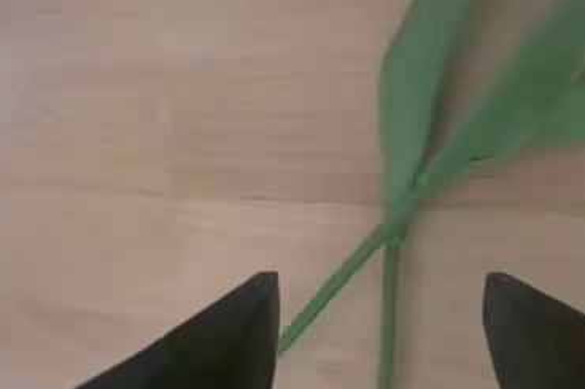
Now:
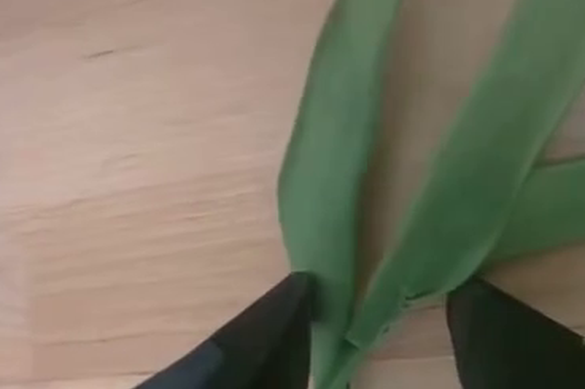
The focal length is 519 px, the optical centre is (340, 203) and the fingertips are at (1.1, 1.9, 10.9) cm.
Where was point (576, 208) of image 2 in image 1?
out of view
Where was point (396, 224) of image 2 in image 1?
[466, 109]
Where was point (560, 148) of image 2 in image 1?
out of view
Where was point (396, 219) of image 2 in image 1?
[466, 105]
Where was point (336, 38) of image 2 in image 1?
out of view
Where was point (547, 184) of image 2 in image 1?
out of view
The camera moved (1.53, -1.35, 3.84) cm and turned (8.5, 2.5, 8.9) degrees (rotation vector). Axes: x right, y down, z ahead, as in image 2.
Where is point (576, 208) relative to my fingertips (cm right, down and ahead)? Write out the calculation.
Same point in image 1: out of view, so can't triangulate
Estimated depth ≈ 9.0 cm
Right of the camera = (x - centre x) × depth / focal length = (576 - 340) × 9.0 / 519 = 4.1 cm
Down from the camera = (y - centre y) × depth / focal length = (208 - 203) × 9.0 / 519 = 0.1 cm
Offset = (right, down, depth) - fingertips = (4.1, 0.1, 9.0) - (1.1, 1.9, 10.9) = (3.0, -1.8, -1.9) cm
Is that point where the fingertips would close? no
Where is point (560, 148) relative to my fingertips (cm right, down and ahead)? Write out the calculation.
Same point in image 1: out of view, so can't triangulate
Estimated depth ≈ 9.2 cm
Right of the camera = (x - centre x) × depth / focal length = (560 - 340) × 9.2 / 519 = 3.9 cm
Down from the camera = (y - centre y) × depth / focal length = (148 - 203) × 9.2 / 519 = -1.0 cm
Offset = (right, down, depth) - fingertips = (3.9, -1.0, 9.2) - (1.1, 1.9, 10.9) = (2.8, -2.9, -1.7) cm
Is that point where the fingertips would close? no
